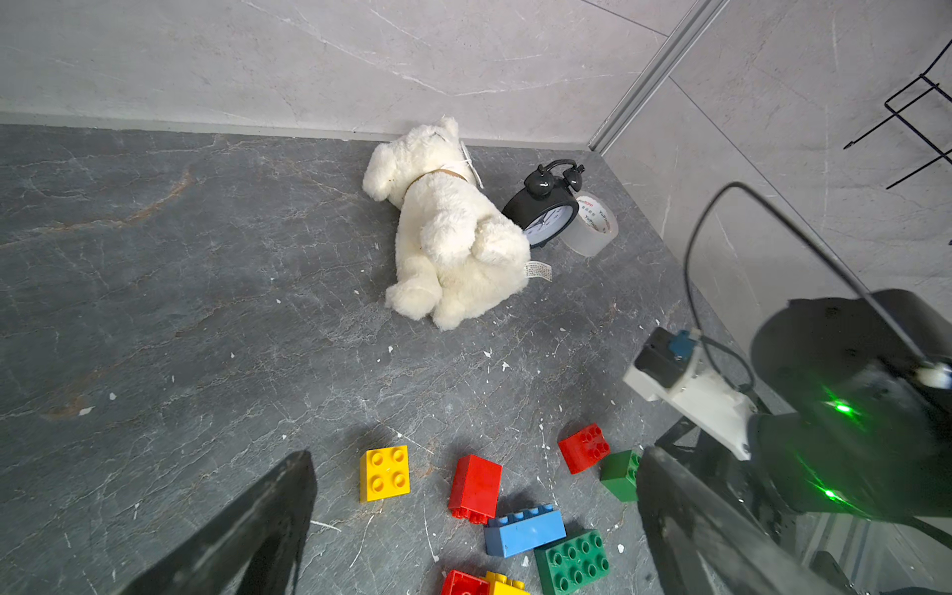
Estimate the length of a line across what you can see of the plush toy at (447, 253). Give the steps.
Real size ≈ 21.7 cm
Edges: (391, 142), (478, 315)
Size in the image = √((478 − 391)² + (315 − 142)²) = 194 px
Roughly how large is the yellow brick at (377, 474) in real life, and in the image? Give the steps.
Real size ≈ 3.5 cm
Edges: (360, 477), (408, 471)
Size in the image = √((408 − 360)² + (477 − 471)²) = 48 px
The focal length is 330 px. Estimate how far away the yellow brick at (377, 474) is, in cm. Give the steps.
Depth = focal length × real size ÷ size in the image = 330 × 3.5 ÷ 48 = 24.1 cm
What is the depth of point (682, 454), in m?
0.26
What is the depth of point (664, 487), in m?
0.08
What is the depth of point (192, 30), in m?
0.34
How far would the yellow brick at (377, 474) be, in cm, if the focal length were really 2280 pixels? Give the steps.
Depth = focal length × real size ÷ size in the image = 2280 × 3.5 ÷ 48 = 166.2 cm
